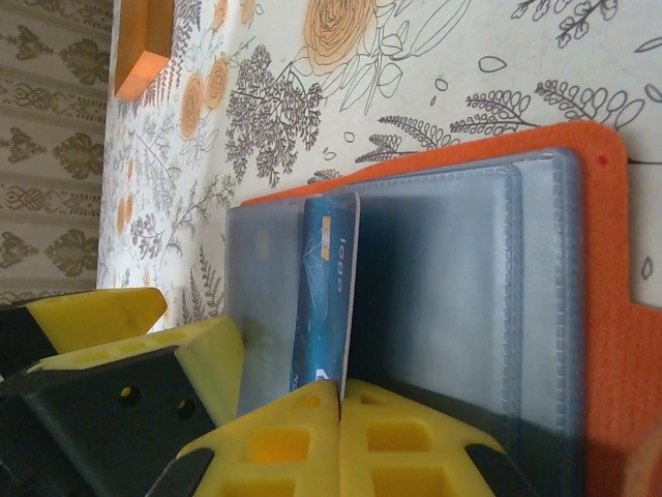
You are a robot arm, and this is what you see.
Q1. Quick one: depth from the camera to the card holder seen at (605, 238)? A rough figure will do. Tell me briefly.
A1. It's about 64mm away.

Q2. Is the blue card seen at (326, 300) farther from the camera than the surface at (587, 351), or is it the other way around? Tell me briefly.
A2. Probably the blue card seen at (326, 300).

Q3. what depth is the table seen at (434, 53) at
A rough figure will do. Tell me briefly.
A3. I'd say 99mm.

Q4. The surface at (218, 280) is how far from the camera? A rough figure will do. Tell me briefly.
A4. Estimated at 199mm.

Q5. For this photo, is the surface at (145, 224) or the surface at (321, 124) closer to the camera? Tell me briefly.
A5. The closer one is the surface at (321, 124).

